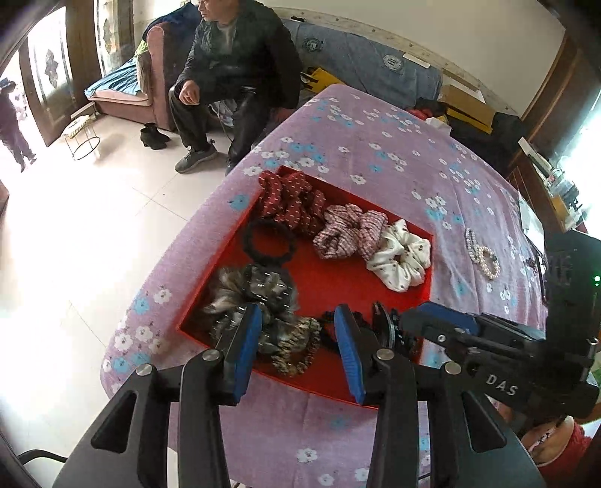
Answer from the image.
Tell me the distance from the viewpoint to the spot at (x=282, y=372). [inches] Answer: 7.5 inches
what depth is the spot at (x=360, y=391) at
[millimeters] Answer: 67 millimeters
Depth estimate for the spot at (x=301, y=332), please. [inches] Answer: 7.4 inches
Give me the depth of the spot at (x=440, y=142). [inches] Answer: 21.1 inches
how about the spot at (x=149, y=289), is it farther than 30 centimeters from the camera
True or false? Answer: false
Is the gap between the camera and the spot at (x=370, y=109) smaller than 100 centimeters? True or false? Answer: true
